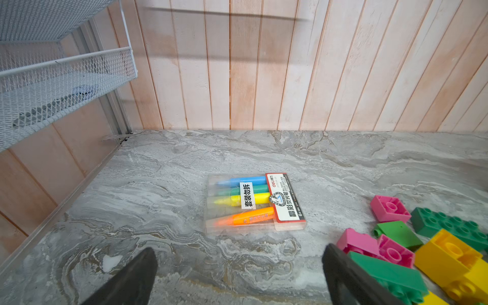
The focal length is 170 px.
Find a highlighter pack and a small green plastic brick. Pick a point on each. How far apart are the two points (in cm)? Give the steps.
Highlighter pack: at (251, 202), depth ~ 24.5 cm
Small green plastic brick: at (395, 230), depth ~ 22.5 cm
Gap in the image plane ~ 19.2 cm
Depth gap = 24.5 - 22.5 = 2.0 cm
Straight-line distance = sqrt(gap in the image plane**2 + depth gap**2) = sqrt(19.2**2 + 2.0**2) = 19.3 cm
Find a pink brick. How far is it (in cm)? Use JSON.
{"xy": [389, 208], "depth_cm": 24.3}
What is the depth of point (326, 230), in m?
0.238
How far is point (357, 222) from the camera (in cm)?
24.9
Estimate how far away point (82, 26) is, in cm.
32.8
